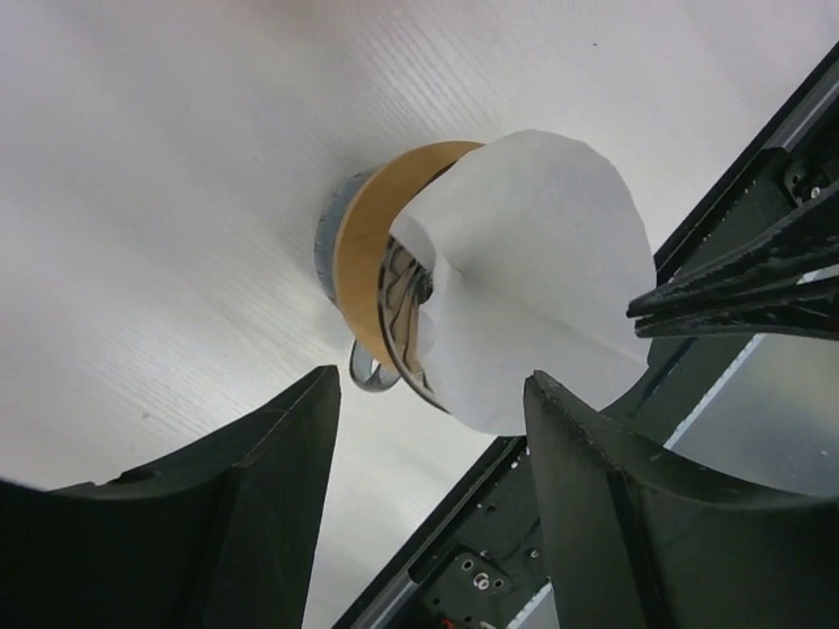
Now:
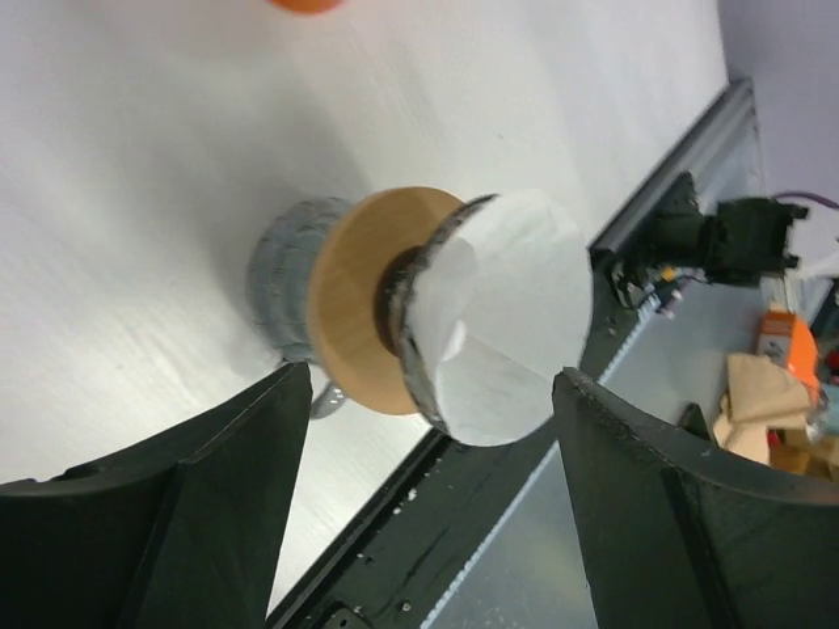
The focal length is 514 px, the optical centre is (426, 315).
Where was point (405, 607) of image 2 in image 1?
[533, 554]
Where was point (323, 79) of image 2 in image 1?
[362, 35]
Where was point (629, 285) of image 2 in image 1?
[815, 189]
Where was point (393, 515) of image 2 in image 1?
[511, 469]
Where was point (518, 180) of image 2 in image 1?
[628, 86]
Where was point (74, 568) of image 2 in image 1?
on the gripper
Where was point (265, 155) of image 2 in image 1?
[316, 131]
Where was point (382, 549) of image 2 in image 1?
[502, 500]
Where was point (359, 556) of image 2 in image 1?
[479, 506]
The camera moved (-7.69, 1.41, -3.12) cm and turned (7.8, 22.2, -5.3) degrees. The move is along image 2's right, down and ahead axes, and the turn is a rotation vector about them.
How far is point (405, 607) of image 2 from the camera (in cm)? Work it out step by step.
Same point in image 1: (533, 554)
Lens distortion: small
With the camera's turn undone = (533, 554) rotated by (-7.8, -22.2, 5.3) degrees = (304, 647)
Disparity in x = 304 - 405 = -101 px
Pixels from centre = 304 - 426 = -122 px
Depth = (focal length × move right - pixels from centre × move ahead) / disparity = (514 × (-7.69) - (-122) × (-3.12)) / (-101) = (-3952.66 - 380.64) / (-101) = -4333.3 / (-101) = 42.9 cm
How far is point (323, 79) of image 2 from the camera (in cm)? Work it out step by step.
Same point in image 1: (362, 35)
Lens distortion: small
With the camera's turn undone = (362, 35) rotated by (-7.8, -22.2, 5.3) degrees = (176, 79)
Disparity in x = 176 - 323 = -147 px
Pixels from centre = 176 - 426 = -250 px
Depth = (focal length × move right - pixels from centre × move ahead) / disparity = (514 × (-7.69) - (-250) × (-3.12)) / (-147) = (-3952.66 - 780) / (-147) = -4732.66 / (-147) = 32.2 cm
